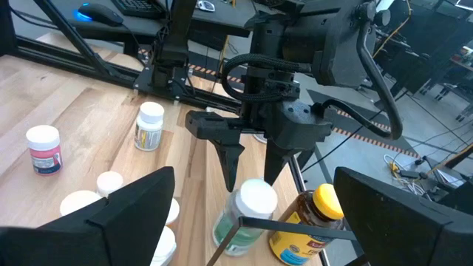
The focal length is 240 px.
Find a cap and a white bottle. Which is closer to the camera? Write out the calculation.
Cap: pixel (324, 198), depth ≈ 31.0 cm
White bottle: pixel (148, 129), depth ≈ 47.0 cm
Depths: 31.0 < 47.0
Closer to the camera: cap
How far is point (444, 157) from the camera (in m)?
3.251
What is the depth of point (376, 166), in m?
2.537
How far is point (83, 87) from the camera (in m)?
0.580
